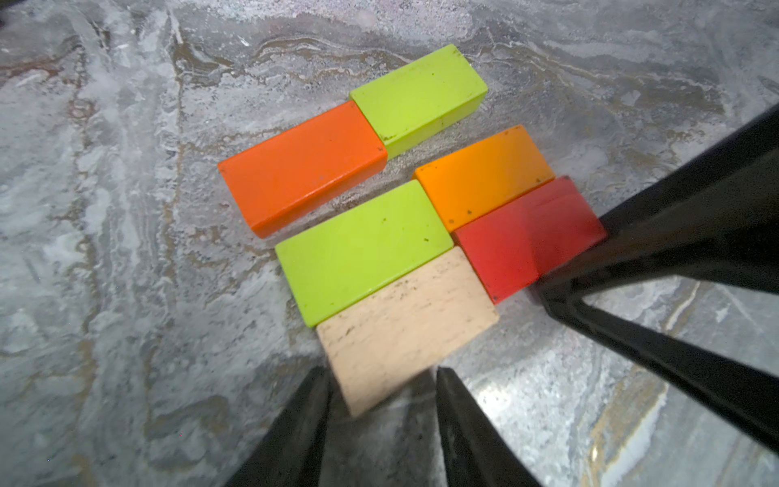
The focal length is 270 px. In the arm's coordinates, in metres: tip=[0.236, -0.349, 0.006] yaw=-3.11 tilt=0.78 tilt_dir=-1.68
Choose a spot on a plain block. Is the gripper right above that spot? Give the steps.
Plain block: pixel (404, 321)
Where the gripper would land: (384, 383)
Gap right in the image ≈ 0.006 m
Gap up in the image ≈ 0.020 m
Image right, in the arm's axes = (cos(yaw), sin(yaw)) = (cos(-3.11), sin(-3.11)) = (-1.000, -0.032)
Image up, in the arm's axes = (-sin(yaw), cos(yaw)) = (0.032, -1.000)
Move = gap right · image right + gap up · image up = 0.006 · (-1.000, -0.032) + 0.020 · (0.032, -1.000) = (-0.005, -0.020) m
Goal = tip + move = (0.236, -0.349) + (-0.005, -0.020) = (0.231, -0.369) m
Distance to move = √((-0.005)² + (-0.020)²) = 0.021 m
Lined up (within 0.02 m)? 0.021 ≥ 0.02, so no
